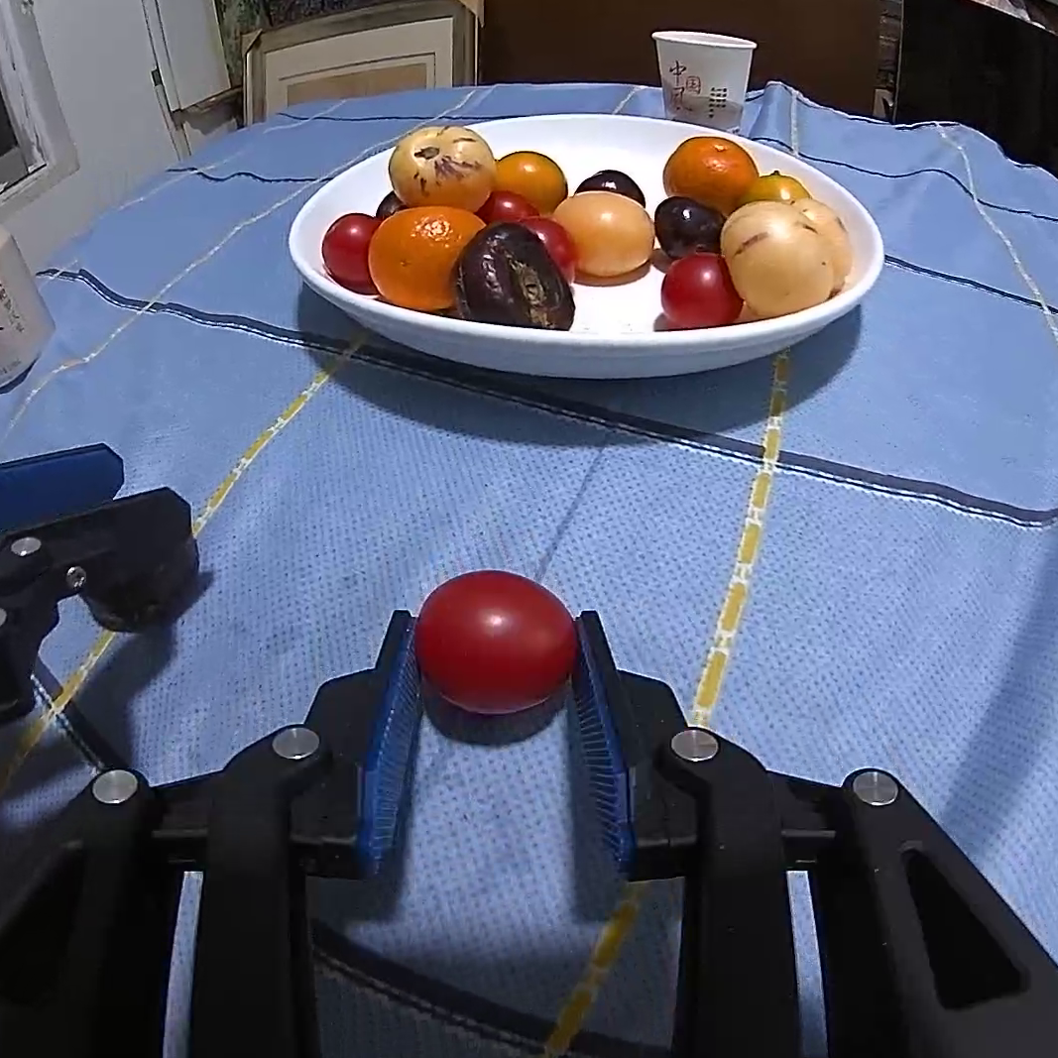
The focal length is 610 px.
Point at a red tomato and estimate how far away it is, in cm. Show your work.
Pixel: (496, 639)
Edge pixels: (472, 711), (517, 575)
Span in pixels = sqrt((517 - 472)^2 + (711 - 575)^2) = 143 px
True span ≈ 2.7 cm
Distance from the camera = focal length * true span / span in pixels = 610 * 2.7 / 143 = 11.5 cm
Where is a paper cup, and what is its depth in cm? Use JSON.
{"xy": [705, 70], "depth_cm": 32.1}
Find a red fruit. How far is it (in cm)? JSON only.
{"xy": [562, 249], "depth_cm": 20.7}
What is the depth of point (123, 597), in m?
0.14
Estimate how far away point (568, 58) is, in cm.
104.7
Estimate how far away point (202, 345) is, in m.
0.25
